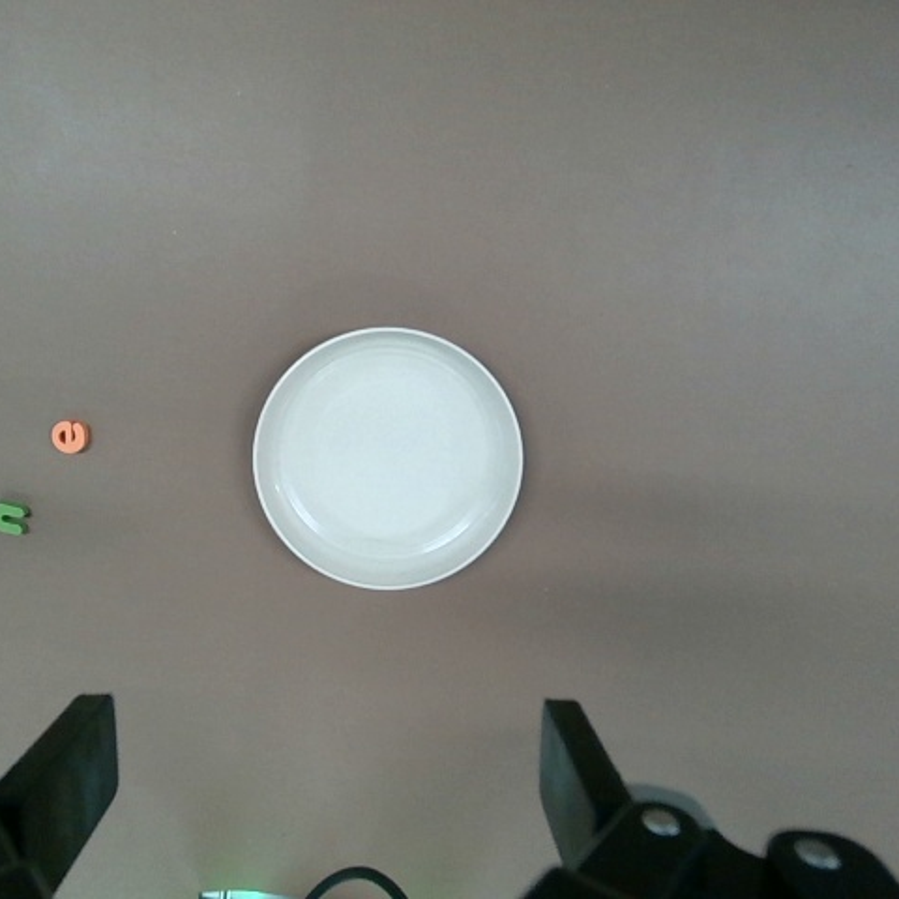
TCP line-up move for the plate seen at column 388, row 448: 1.9 cm to the right, then 1.7 cm up
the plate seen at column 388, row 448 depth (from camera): 55.2 cm
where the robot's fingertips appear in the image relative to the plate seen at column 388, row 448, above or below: below
